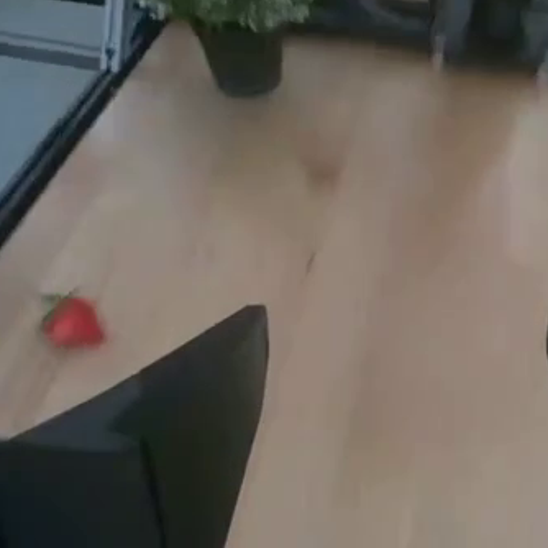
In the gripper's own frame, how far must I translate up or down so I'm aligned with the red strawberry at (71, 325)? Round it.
It's 11 cm down in the gripper's frame.
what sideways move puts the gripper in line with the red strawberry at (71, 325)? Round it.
19 cm left, approximately.
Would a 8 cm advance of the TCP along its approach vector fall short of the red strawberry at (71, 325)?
Yes.
